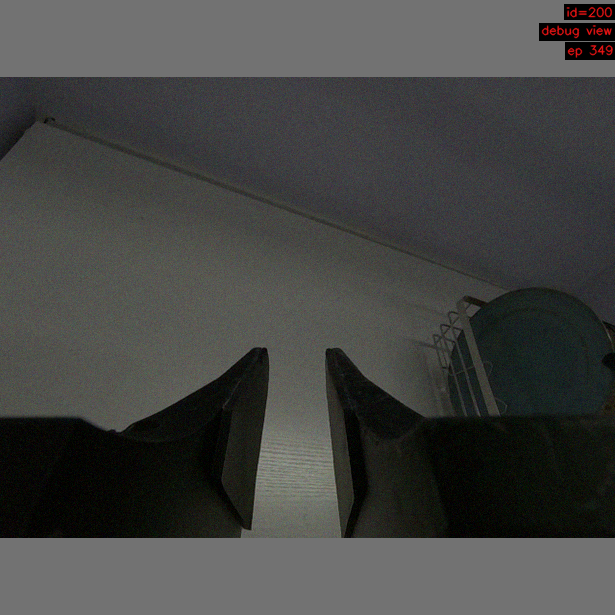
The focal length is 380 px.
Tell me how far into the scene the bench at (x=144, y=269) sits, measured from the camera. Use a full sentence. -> The estimated depth of the bench at (x=144, y=269) from the camera is 0.485 metres.
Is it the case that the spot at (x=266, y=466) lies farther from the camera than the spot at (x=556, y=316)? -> No.
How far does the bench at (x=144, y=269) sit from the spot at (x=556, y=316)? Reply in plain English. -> Straight-line distance, the spot at (x=556, y=316) to the bench at (x=144, y=269): 0.558 metres.
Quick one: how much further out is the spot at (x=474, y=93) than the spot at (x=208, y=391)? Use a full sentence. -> The depth offset of the spot at (x=474, y=93) relative to the spot at (x=208, y=391) is 0.501 metres.
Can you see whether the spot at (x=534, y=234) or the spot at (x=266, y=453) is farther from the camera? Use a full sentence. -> Looking at the spot at (x=534, y=234) and the spot at (x=266, y=453), the one further back is the spot at (x=534, y=234).
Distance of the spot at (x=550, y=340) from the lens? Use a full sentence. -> Relative to the camera, the spot at (x=550, y=340) sits at a depth of 0.511 metres.
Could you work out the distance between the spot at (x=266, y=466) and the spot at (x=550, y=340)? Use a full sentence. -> Measured point to point, the spot at (x=266, y=466) and the spot at (x=550, y=340) are 0.411 metres apart.
